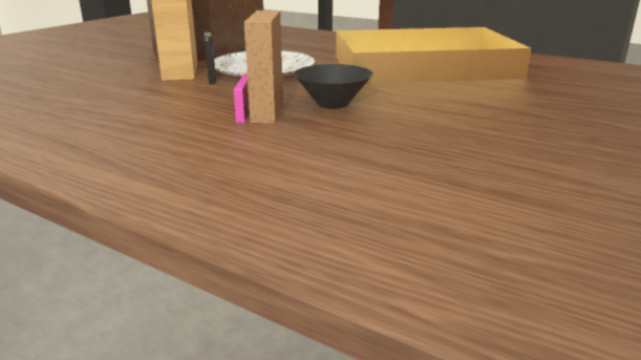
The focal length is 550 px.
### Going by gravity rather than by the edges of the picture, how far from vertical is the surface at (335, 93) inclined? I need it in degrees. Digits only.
38

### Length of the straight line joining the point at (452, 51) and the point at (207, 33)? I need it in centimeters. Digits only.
33.4

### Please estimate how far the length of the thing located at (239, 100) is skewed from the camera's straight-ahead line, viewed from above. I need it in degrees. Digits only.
2

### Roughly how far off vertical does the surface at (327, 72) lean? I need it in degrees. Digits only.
37

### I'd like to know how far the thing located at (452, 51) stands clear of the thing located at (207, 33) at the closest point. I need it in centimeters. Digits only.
18.9

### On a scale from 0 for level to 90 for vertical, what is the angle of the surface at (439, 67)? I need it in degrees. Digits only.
90

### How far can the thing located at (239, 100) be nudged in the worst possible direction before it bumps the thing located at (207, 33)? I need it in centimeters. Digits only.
10.5

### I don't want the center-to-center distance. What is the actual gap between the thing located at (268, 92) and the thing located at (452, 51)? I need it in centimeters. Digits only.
12.4

